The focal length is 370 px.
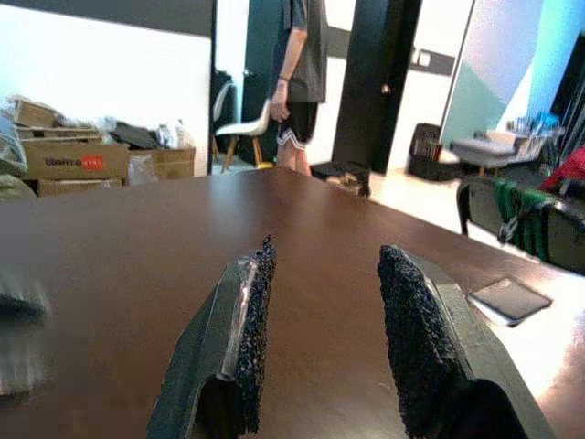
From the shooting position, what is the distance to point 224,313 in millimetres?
80

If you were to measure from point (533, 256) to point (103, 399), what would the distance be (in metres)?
0.835

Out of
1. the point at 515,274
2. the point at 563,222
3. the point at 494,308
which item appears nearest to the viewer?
the point at 494,308

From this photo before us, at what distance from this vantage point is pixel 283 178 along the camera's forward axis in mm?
790

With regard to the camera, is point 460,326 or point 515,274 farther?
point 515,274

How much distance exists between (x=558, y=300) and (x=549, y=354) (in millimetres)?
117

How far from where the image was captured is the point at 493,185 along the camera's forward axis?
81.8 centimetres

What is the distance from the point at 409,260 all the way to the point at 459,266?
424mm

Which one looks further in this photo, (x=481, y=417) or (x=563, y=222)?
(x=563, y=222)

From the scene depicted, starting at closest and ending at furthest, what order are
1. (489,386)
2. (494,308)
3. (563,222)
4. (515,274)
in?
(489,386)
(494,308)
(515,274)
(563,222)

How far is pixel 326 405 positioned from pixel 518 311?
25.4 cm

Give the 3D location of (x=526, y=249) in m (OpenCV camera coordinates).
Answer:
(0.501, 0.069, 0.796)

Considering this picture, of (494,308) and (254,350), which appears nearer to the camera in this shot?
(254,350)

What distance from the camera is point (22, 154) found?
1311mm

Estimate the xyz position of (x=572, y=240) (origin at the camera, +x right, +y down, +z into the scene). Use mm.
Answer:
(525, 45, 696)

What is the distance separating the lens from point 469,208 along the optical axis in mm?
956

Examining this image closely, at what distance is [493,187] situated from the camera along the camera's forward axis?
81.9cm

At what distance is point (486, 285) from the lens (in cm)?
44.1

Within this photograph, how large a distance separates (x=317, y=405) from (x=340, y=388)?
25 mm

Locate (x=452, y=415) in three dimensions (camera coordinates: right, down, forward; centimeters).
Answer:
(3.0, 3.8, 7.1)

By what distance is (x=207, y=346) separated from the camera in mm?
73

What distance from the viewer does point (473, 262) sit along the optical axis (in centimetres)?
49.3
